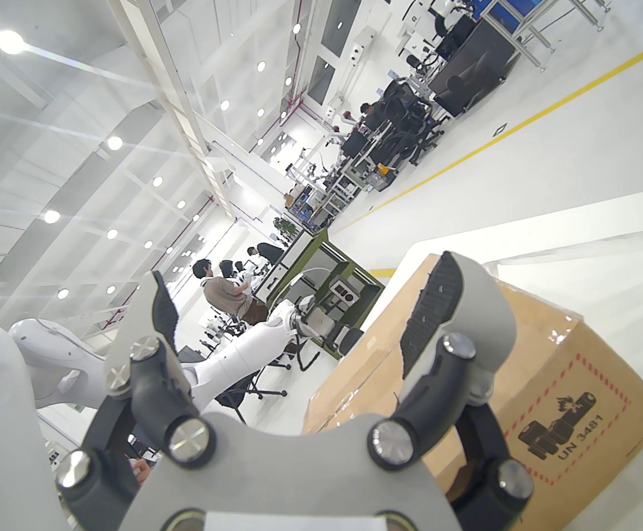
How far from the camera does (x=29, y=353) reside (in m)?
0.365

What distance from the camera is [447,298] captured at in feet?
0.279

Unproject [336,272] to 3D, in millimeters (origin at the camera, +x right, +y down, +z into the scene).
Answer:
(95, 42, 1902)

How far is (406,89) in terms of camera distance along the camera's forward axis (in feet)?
11.482

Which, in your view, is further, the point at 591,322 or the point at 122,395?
the point at 591,322

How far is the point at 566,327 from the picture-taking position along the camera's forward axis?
182mm

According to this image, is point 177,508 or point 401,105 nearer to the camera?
point 177,508

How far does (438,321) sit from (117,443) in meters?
0.096

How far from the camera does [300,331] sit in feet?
1.813

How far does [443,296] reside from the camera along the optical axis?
0.088 metres

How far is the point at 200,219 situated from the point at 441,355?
6893 millimetres

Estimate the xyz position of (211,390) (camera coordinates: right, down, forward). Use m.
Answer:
(-0.248, 0.281, 0.590)

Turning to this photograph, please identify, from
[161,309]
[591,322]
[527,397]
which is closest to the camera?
[161,309]

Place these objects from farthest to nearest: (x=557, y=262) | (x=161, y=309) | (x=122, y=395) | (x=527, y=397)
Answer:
1. (x=557, y=262)
2. (x=527, y=397)
3. (x=161, y=309)
4. (x=122, y=395)

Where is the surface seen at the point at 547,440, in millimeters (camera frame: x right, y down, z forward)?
(151, 117, 175)

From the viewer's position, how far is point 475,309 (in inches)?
3.09

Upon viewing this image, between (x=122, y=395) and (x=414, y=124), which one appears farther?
(x=414, y=124)

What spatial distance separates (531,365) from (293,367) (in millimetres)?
2727

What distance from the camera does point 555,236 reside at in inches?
17.07

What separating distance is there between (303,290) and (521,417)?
1.839 meters

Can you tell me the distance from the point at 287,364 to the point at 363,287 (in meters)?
1.448

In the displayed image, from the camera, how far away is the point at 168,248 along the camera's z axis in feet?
20.316

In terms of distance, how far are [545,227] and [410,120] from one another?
385.1 cm
